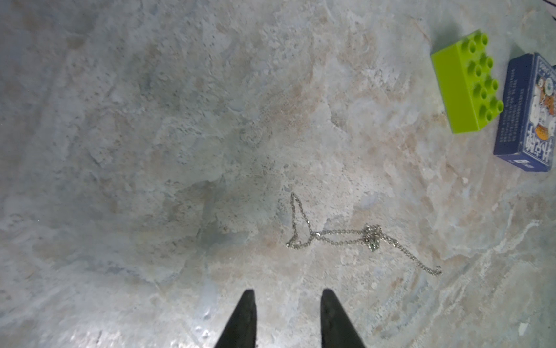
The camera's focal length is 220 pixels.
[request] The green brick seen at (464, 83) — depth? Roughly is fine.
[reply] The green brick seen at (464, 83) sits about 0.16 metres away.
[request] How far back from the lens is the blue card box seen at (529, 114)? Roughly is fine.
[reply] It's 0.19 metres away.
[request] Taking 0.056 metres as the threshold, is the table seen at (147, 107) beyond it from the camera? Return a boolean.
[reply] true
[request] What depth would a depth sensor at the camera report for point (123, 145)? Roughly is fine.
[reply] The depth is 0.10 metres.
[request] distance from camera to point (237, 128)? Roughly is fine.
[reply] 0.12 metres or so.
